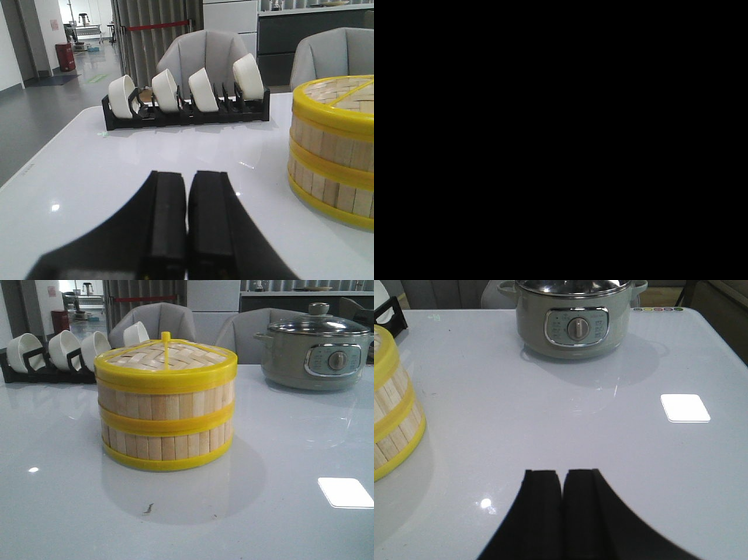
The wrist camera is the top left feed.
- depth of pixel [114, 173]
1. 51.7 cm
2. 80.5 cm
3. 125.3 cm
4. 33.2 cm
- 1. 51.7 cm
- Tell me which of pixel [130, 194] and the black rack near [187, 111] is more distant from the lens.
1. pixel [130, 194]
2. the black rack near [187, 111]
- 2. the black rack near [187, 111]
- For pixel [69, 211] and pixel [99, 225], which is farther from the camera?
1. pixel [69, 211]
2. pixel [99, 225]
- 1. pixel [69, 211]
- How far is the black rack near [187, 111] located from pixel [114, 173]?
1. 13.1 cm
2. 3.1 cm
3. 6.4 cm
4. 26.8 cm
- 4. 26.8 cm
